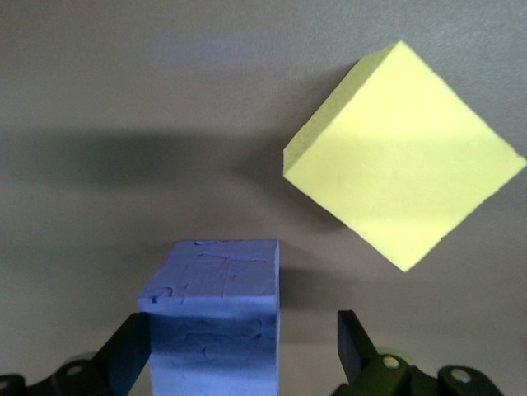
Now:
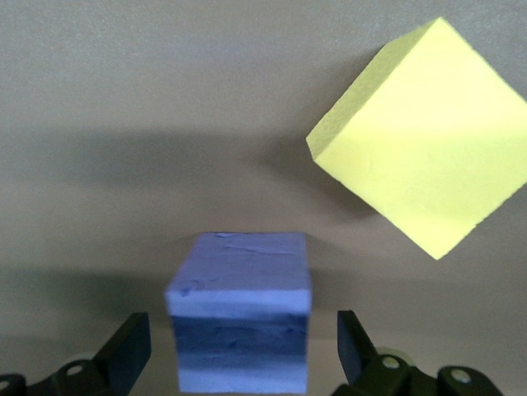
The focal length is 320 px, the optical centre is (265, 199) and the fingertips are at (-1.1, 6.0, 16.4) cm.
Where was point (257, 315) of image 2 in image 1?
[225, 322]
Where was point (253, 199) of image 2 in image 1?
[231, 208]
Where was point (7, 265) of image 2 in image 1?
out of view
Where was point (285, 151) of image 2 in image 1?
[263, 162]
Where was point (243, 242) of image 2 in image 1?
[218, 250]
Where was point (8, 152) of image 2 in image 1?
out of view
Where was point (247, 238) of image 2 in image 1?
[222, 246]
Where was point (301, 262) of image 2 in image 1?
[271, 269]
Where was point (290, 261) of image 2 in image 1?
[260, 267]
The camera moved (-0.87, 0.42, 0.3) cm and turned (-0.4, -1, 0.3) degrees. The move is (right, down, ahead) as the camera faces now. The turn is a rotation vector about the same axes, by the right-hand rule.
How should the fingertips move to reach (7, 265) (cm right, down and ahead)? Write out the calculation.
Match in image 1: out of view, so can't triangulate
Depth ≈ 21.1 cm
Right of the camera ≈ -17.2 cm
Down from the camera ≈ 4.4 cm
From the fingertips = (right, down, depth) - fingertips = (-17.2, 4.4, 21.1) - (-1.1, 6.0, 16.4) = (-16.1, -1.6, 4.7) cm
Between the fingers? no
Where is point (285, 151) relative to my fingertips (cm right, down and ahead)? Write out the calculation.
Match in image 1: (263, 162)
Lens distortion: small
Without the rotation = (263, 162) rotated by (0.4, 1, -0.3) degrees = (268, 160)
Disparity in x = 268 - 285 = -17 px
Pixels from centre = 268 - 265 = 3 px
Depth = (focal length * move right - pixels from centre * move ahead) / disparity = (320 * (-0.87) - 3 * 0.3) / (-17) = (-278.4 - 0.9) / (-17) = -279.3 / (-17) = 16.4 cm
Right of the camera = (x - centre x) * depth / focal length = (285 - 265) * 16.4 / 320 = 1.0 cm
Down from the camera = (y - centre y) * depth / focal length = (151 - 199) * 16.4 / 320 = -2.5 cm
From the fingertips = (right, down, depth) - fingertips = (1.0, -2.5, 16.4) - (-1.1, 6.0, 16.4) = (2.1, -8.5, 0.0) cm
Between the fingers? no
